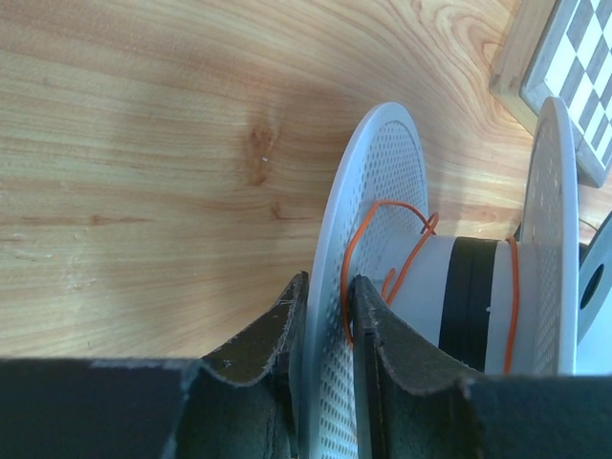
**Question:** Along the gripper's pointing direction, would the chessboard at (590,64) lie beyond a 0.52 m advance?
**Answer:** no

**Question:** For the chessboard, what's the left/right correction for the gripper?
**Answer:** right: 0.201 m

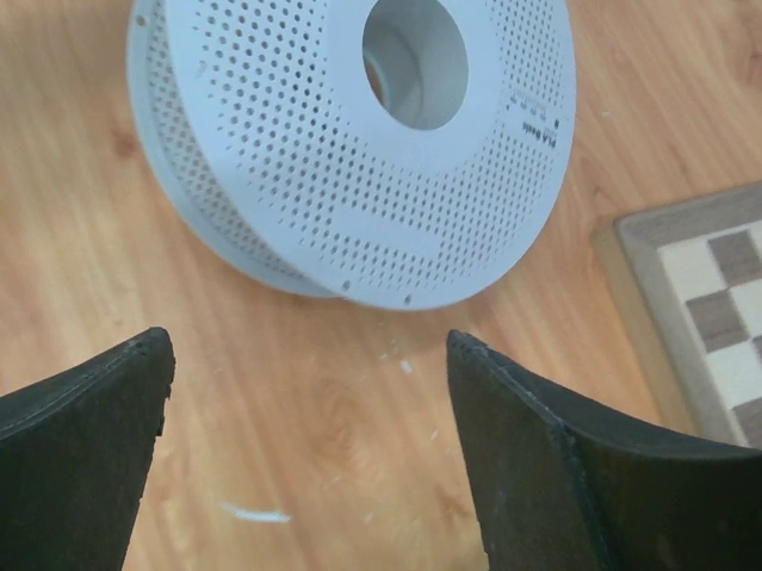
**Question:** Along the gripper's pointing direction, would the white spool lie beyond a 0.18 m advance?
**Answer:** no

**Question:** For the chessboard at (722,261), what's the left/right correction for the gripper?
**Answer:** right: 0.231 m

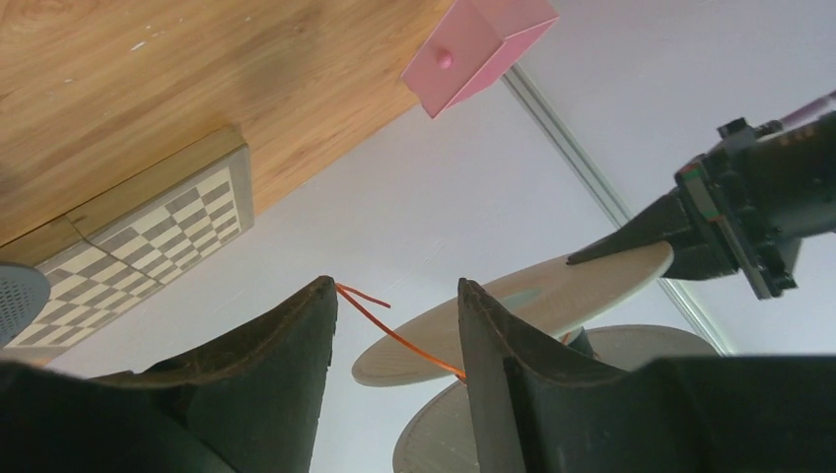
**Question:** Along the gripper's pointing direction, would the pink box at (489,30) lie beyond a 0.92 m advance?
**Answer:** no

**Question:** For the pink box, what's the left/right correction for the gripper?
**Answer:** right: 0.089 m

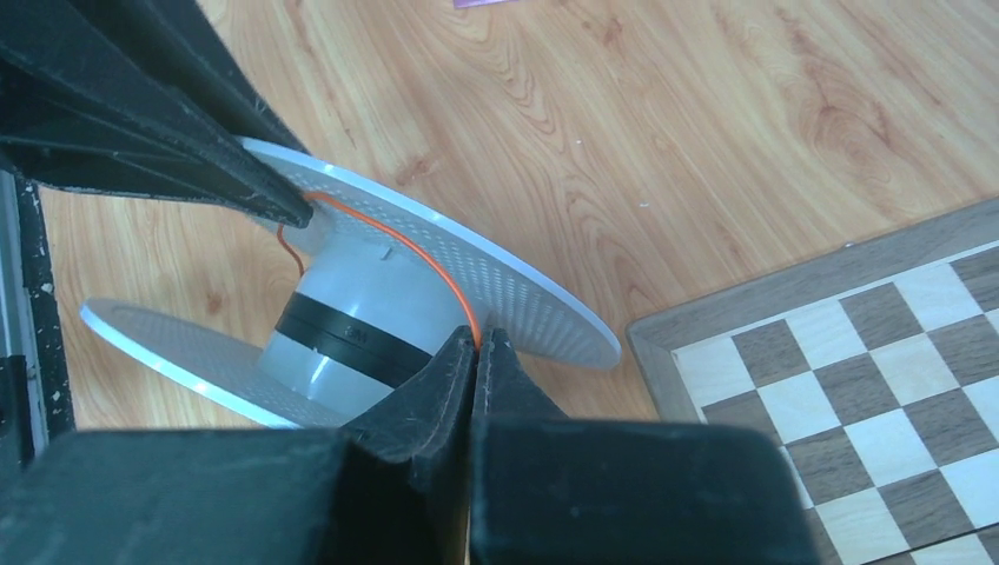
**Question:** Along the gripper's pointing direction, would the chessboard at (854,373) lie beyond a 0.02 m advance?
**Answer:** yes

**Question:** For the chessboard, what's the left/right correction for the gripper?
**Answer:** right: 0.193 m

